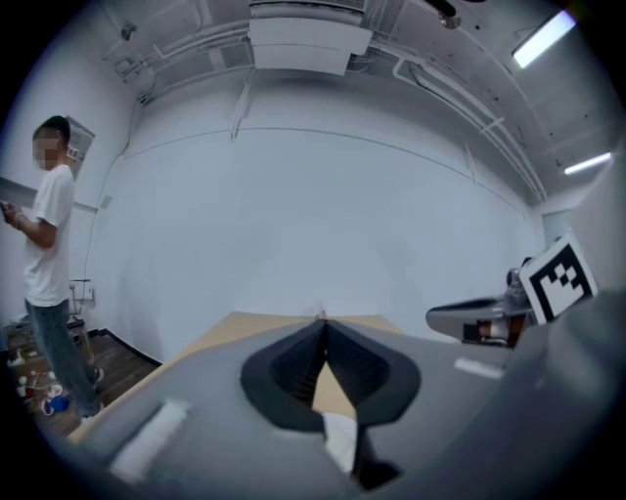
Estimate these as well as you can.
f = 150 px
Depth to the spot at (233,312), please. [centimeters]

75 cm

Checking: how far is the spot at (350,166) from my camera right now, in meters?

0.94 m

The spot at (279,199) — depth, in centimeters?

86 cm

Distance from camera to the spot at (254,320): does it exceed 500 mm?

yes

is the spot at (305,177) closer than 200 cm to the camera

yes

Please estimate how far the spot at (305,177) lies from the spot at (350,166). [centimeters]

33 cm

